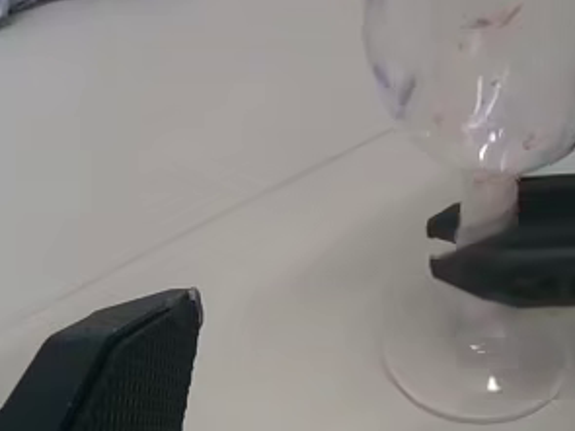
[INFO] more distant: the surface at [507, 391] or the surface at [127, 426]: The surface at [507, 391]
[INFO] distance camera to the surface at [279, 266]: 0.324m
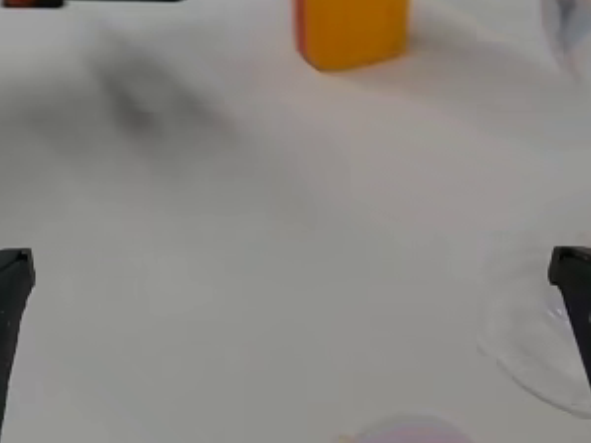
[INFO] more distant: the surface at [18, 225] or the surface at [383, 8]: The surface at [383, 8]
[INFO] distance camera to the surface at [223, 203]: 0.322m
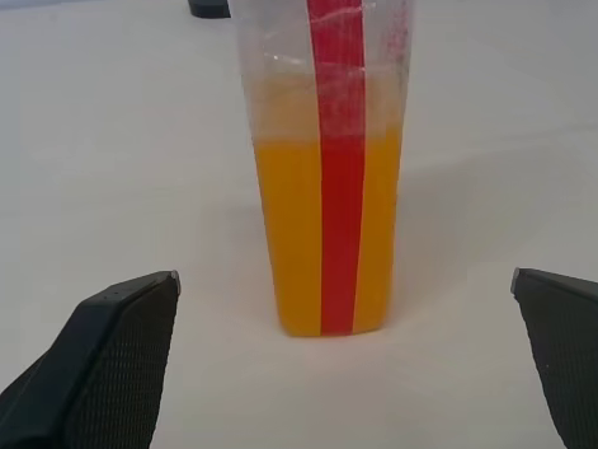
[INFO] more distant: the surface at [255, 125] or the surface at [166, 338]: The surface at [255, 125]
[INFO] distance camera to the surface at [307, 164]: 0.149m
